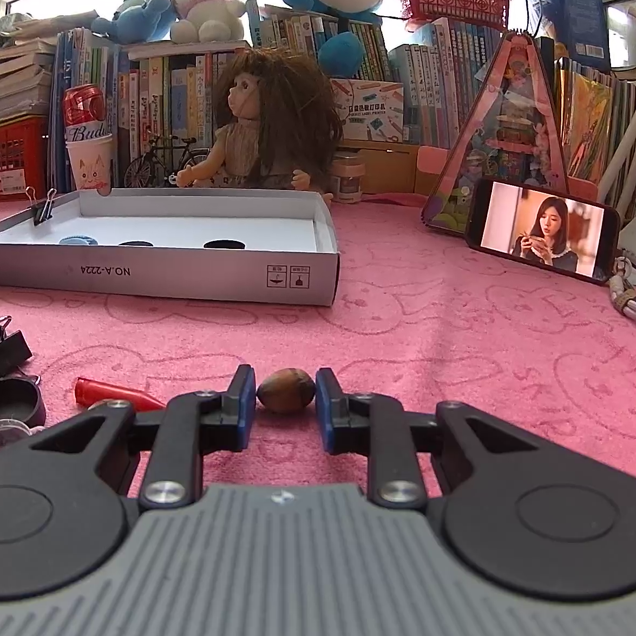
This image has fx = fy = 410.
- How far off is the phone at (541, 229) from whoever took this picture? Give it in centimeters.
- I'd say 34.9 centimeters.
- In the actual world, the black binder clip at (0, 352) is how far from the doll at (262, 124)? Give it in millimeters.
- Around 431 millimeters.
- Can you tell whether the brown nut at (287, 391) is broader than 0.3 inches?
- Yep.
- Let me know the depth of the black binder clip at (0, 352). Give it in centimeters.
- It's about 16.4 centimeters away.
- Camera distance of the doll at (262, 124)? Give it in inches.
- Somewhere near 19.8 inches.
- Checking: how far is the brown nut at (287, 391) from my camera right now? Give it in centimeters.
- It's 14.4 centimeters away.
